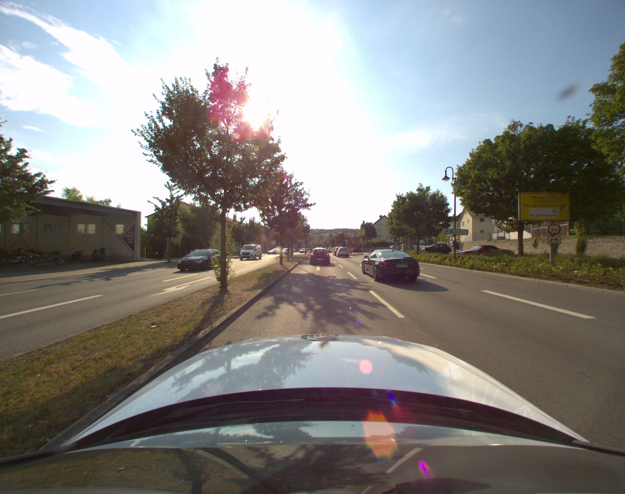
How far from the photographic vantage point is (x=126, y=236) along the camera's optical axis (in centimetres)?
2460

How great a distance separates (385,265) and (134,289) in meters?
9.74

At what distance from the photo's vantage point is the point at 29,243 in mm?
25980

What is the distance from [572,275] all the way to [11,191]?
82.4ft

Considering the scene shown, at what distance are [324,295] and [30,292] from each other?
10.8 m

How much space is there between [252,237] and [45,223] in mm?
31456

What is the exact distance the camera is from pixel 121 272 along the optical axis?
51.8 ft

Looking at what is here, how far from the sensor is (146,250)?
3028 cm

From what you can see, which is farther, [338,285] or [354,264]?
[354,264]

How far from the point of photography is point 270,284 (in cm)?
904

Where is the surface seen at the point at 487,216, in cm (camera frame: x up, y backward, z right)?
(168, -1369, 1000)

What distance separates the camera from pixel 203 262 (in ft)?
53.0

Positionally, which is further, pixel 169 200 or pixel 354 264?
pixel 169 200

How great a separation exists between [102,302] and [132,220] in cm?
2245

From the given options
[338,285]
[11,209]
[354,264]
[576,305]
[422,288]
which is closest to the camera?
[576,305]

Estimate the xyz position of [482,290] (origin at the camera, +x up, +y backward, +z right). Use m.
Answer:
(-1.48, -7.76, 5.48)

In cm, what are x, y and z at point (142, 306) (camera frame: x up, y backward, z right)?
(-158, -618, -460)

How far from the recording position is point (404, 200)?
84.6 feet

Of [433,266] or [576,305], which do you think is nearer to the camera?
[576,305]

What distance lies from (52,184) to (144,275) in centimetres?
665

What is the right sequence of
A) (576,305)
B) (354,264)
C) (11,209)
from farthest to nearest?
(354,264), (11,209), (576,305)

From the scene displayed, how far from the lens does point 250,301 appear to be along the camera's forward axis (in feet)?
20.6

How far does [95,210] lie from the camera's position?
1980cm
